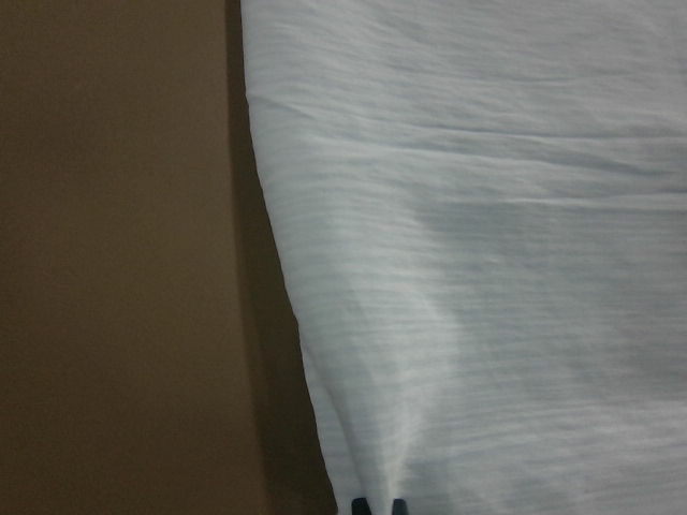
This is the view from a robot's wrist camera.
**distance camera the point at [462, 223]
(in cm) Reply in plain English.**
The range from the camera to the point at [462, 223] is 19.6 cm.

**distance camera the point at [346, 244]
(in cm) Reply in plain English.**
The range from the camera to the point at [346, 244] is 17.1 cm.

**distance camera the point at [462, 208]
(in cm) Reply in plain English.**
The range from the camera to the point at [462, 208] is 19.6 cm.

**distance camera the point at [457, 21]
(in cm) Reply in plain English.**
The range from the camera to the point at [457, 21] is 21.1 cm.

